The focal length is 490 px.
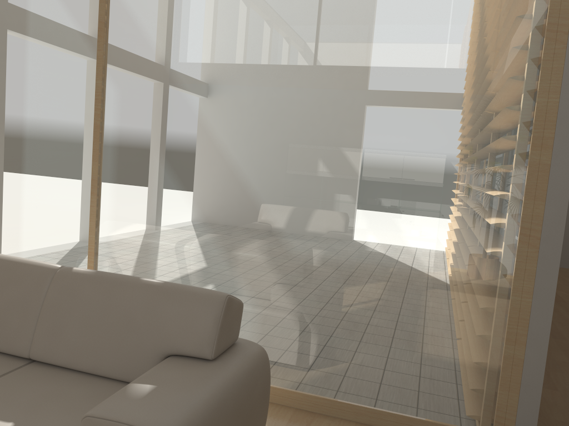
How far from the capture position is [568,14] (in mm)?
2355

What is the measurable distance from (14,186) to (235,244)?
1.70m

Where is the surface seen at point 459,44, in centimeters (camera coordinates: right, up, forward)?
(89, 86, 251)

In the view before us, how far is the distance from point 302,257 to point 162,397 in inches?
50.7

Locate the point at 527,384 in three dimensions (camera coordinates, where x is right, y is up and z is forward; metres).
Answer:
(1.25, -0.88, 2.53)

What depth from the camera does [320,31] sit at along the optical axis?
271 cm

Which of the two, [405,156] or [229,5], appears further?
[229,5]

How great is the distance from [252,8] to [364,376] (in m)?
2.19

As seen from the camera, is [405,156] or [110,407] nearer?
[110,407]

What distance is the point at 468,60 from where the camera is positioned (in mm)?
2501

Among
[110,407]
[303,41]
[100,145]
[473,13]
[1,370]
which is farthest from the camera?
[100,145]

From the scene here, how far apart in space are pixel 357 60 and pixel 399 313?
140cm

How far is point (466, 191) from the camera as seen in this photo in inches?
100

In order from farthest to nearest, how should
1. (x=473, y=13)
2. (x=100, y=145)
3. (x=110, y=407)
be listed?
(x=100, y=145), (x=473, y=13), (x=110, y=407)

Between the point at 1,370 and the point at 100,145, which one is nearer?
the point at 1,370

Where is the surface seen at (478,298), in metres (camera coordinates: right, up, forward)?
(1.01, -0.44, 2.57)

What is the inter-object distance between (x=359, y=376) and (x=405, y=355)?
0.29 m

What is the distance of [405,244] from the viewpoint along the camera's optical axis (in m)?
2.66

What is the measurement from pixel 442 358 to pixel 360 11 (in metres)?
1.91

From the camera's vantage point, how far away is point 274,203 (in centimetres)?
286

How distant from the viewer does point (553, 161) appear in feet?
7.94

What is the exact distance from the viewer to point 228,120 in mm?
2909

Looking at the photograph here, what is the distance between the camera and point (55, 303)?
2290 millimetres
